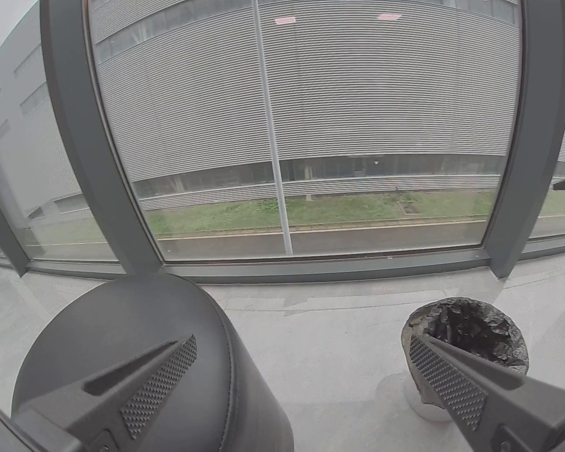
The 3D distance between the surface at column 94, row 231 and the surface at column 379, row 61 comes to 1.386 m.
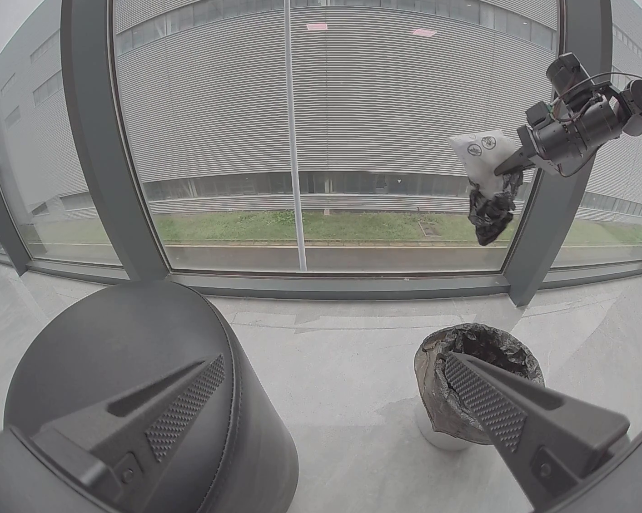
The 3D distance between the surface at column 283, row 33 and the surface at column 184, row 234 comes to 0.753 m.
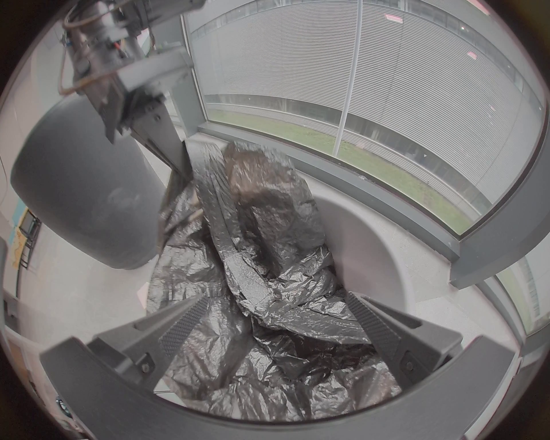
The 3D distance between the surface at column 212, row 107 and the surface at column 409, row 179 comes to 1.023 m.
